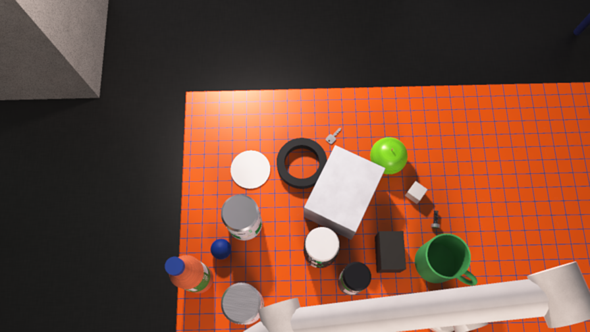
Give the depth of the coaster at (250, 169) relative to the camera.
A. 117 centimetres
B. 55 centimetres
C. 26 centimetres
A

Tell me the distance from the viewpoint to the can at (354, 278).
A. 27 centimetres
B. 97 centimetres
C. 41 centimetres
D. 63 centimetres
B

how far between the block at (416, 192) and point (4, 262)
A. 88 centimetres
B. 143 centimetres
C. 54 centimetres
B

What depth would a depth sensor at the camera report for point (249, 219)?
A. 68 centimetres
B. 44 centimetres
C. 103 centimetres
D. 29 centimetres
C

